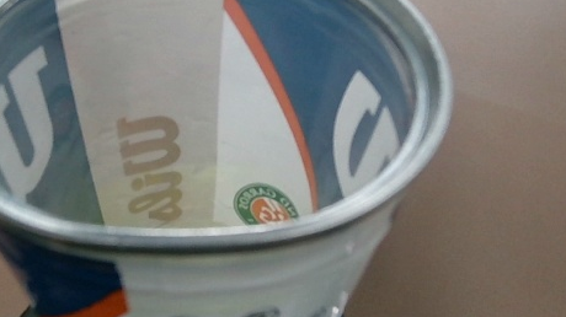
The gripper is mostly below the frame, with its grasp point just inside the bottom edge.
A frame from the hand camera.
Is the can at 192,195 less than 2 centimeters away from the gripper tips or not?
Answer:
no
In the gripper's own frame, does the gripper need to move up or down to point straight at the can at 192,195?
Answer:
up
